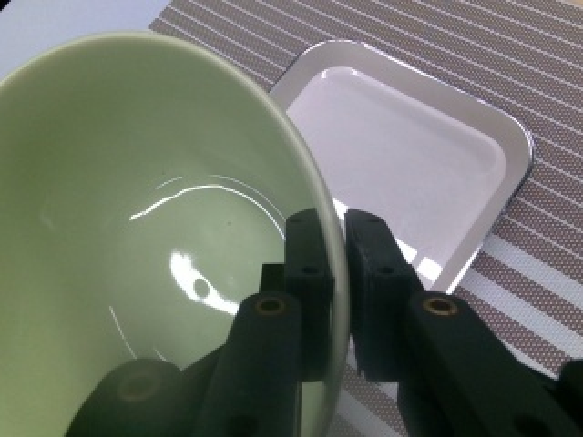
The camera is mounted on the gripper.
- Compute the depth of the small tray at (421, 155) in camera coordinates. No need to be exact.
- 23 cm
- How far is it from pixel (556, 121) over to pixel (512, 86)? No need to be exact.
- 3 cm
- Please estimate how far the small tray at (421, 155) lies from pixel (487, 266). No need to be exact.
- 7 cm
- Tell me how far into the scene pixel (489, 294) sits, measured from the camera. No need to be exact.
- 20 cm
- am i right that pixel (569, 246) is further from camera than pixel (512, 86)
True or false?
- false
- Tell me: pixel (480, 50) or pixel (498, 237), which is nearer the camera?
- pixel (498, 237)
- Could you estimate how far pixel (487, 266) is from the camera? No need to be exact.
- 21 cm
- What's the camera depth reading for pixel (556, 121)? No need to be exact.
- 22 cm
